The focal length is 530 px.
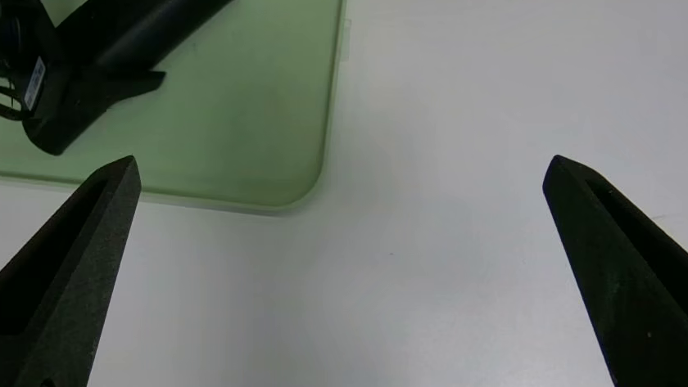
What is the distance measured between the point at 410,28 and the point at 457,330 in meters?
0.204

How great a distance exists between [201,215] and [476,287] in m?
0.189

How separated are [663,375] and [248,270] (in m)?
0.299

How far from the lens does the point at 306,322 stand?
34.9 cm

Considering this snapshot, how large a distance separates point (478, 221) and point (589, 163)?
7.8 centimetres

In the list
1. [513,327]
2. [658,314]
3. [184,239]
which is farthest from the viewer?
[184,239]

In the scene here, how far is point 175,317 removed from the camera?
1.170ft

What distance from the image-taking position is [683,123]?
13.76 inches

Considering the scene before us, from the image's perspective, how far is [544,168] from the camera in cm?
35.2

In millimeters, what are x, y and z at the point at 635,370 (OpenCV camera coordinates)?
(46, 28, 87)

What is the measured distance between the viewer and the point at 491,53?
366mm

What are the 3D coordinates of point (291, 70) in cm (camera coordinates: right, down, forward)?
(-3.8, -8.7, 37.3)

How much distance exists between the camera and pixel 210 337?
1.157 feet

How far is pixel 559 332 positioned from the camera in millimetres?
337

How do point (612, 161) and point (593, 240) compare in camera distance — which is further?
point (612, 161)

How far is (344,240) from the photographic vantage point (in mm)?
355

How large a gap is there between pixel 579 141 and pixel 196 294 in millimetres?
271

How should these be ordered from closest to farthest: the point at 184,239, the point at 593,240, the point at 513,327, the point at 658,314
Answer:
the point at 658,314
the point at 593,240
the point at 513,327
the point at 184,239

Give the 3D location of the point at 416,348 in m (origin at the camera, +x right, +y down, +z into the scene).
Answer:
(0.045, 0.098, 0.342)

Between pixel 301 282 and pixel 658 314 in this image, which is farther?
pixel 301 282

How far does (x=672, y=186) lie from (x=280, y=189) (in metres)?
0.245

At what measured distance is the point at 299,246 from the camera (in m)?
0.357
